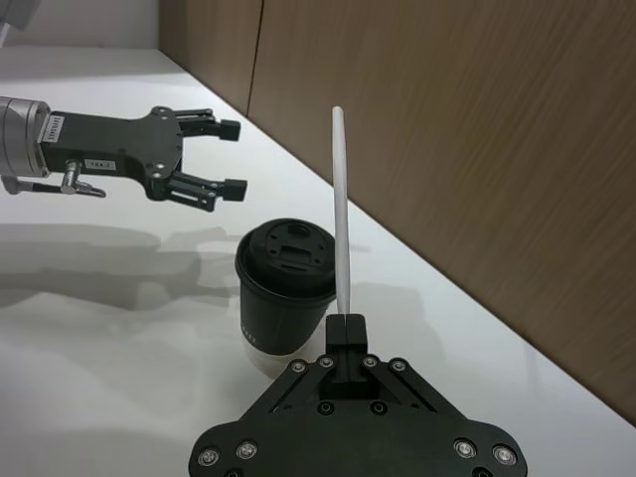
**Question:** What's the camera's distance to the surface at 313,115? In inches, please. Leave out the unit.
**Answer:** 23.1

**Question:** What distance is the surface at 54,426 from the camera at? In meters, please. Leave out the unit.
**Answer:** 0.264

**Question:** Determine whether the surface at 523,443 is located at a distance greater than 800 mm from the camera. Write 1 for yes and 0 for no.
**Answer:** 0

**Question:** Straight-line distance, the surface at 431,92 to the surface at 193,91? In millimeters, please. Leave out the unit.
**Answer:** 497

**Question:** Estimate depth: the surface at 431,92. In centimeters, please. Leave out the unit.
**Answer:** 43.7

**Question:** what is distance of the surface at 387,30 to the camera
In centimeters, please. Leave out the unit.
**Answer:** 45.5

